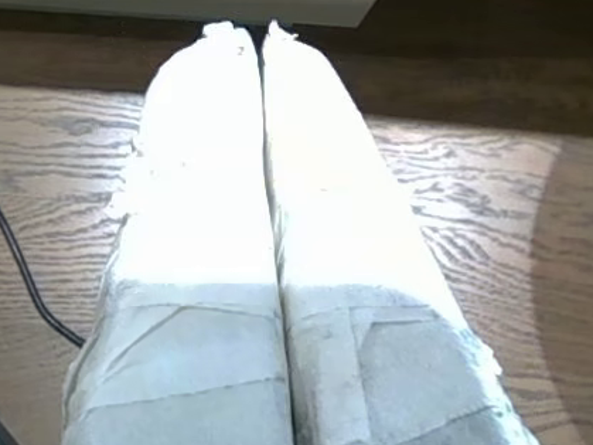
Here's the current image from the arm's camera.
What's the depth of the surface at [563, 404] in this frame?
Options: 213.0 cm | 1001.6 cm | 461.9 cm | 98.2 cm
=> 98.2 cm
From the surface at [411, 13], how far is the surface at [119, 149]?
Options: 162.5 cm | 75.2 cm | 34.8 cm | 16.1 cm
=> 34.8 cm
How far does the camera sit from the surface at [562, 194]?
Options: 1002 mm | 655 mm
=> 1002 mm
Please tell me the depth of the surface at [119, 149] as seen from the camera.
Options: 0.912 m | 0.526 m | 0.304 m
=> 0.912 m
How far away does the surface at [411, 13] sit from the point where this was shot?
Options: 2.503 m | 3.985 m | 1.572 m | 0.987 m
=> 0.987 m
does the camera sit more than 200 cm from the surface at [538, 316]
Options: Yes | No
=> No
